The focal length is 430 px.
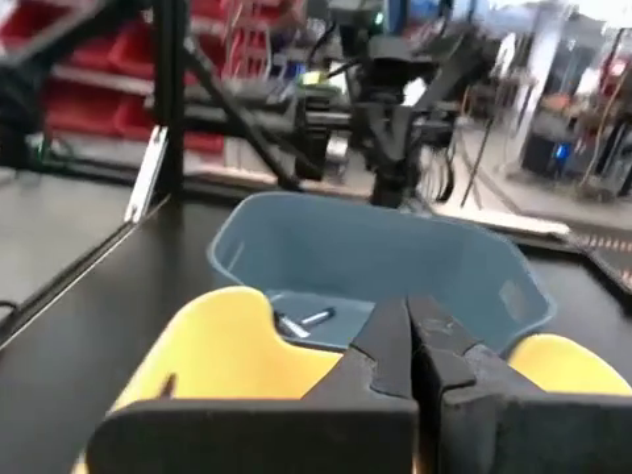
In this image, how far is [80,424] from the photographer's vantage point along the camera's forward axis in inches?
12.76

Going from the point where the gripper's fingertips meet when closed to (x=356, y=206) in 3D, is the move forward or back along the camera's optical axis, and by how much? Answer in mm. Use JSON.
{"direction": "forward", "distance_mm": 351}

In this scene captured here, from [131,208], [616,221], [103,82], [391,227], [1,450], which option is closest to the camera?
[1,450]

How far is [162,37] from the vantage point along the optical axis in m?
0.591

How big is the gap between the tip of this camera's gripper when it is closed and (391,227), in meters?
0.363

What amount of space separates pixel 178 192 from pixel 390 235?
1.346 feet

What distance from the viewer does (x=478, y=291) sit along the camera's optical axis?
435 mm

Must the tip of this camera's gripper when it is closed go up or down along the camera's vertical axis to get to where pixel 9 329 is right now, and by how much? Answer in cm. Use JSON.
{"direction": "down", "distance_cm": 6.4}

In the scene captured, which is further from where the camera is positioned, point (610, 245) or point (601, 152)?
point (601, 152)

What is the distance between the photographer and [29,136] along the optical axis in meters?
0.720

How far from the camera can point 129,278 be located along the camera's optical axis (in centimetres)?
50.4

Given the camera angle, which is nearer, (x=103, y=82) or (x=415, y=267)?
(x=415, y=267)

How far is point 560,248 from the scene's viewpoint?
74.1 centimetres

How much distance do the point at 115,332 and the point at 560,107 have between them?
4802mm

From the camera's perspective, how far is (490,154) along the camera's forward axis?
467.7 cm

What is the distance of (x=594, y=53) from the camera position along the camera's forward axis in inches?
158.66

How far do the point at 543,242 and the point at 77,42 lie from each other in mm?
862

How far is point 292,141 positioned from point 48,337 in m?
0.763

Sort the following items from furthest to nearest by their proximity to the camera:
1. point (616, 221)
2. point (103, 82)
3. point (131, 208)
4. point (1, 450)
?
point (616, 221)
point (103, 82)
point (131, 208)
point (1, 450)

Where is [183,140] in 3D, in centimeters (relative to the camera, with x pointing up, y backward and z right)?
(15.0, -68.2, -20.3)

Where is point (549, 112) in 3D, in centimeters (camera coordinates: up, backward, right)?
(130.3, -426.3, 244.6)

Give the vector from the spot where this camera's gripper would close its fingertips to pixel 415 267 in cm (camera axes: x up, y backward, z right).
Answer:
(-1.6, -37.1, 9.4)

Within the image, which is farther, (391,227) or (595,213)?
(595,213)

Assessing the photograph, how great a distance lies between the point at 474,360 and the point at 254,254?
406mm

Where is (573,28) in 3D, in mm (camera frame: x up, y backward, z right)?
(2115, -4091, 2604)

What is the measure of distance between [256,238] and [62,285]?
211mm

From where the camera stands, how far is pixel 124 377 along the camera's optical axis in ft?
1.210
